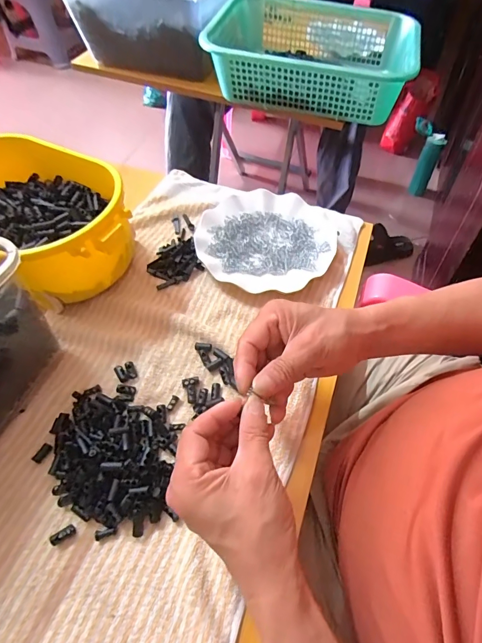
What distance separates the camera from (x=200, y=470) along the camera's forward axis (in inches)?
9.74

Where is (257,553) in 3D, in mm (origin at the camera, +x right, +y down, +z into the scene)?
(13, 147, 221)

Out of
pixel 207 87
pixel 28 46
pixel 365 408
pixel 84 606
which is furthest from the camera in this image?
pixel 28 46

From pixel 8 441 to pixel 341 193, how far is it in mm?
975

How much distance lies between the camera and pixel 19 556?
12.79 inches

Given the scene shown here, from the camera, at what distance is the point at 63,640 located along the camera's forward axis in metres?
0.29

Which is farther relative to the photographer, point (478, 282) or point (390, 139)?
point (390, 139)

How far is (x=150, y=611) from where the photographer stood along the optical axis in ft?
0.95

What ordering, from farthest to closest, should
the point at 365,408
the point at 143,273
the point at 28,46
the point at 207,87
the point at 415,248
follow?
1. the point at 28,46
2. the point at 415,248
3. the point at 207,87
4. the point at 143,273
5. the point at 365,408

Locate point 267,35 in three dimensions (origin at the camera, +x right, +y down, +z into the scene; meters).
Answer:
(0.073, -0.645, 0.875)

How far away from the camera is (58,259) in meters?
0.40

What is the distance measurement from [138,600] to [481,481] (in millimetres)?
281

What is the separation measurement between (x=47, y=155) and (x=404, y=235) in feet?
3.54

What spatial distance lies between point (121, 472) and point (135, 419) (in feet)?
0.18

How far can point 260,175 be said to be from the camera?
1485 mm

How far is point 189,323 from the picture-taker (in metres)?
0.44

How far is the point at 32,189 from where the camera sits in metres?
0.51

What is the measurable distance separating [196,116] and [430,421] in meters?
1.11

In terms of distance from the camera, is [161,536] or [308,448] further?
[308,448]

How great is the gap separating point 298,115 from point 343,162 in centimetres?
33.1

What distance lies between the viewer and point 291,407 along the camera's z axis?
0.38m

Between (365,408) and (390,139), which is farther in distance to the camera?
(390,139)

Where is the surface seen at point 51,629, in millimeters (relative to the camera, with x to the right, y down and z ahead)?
(-144, 242, 293)
